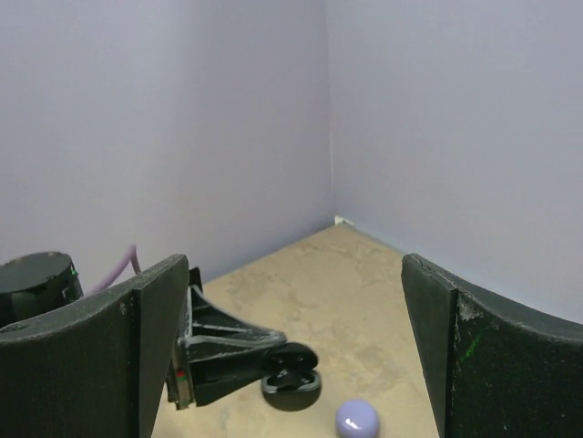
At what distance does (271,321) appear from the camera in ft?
1.95

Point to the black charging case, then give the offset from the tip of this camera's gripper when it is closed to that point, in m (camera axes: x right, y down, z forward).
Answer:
(291, 381), offset (-0.003, 0.109, 0.133)

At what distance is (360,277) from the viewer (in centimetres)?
67.7

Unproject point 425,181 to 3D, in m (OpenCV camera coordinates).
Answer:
(0.235, -0.078, 0.655)

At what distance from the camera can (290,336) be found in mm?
560

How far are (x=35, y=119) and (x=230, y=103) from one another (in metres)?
0.31

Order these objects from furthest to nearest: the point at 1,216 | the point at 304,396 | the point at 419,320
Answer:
1. the point at 1,216
2. the point at 304,396
3. the point at 419,320

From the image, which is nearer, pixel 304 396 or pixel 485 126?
pixel 304 396

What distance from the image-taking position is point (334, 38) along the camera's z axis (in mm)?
727

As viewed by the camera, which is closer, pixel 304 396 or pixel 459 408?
pixel 459 408

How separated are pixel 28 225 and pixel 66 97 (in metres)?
0.20

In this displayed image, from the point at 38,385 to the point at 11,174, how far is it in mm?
583

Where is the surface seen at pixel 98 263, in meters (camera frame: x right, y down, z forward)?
(-0.345, 0.068, 0.617)

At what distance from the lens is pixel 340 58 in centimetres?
73.2

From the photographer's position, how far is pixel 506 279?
1.923ft

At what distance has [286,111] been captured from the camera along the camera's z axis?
2.451ft

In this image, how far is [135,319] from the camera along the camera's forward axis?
10.1cm

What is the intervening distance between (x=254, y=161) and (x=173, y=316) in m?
0.63
